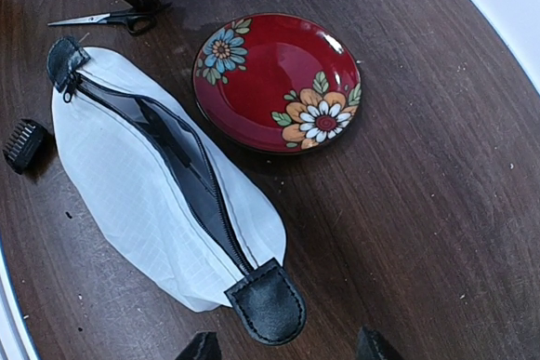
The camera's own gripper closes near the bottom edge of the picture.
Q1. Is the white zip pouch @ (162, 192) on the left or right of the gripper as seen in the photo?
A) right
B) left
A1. B

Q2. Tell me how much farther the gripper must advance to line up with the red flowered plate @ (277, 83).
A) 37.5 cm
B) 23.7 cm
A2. B

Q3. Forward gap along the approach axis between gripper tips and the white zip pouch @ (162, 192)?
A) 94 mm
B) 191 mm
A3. A

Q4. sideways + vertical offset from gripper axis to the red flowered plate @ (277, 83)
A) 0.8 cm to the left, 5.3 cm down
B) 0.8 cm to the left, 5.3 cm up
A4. B

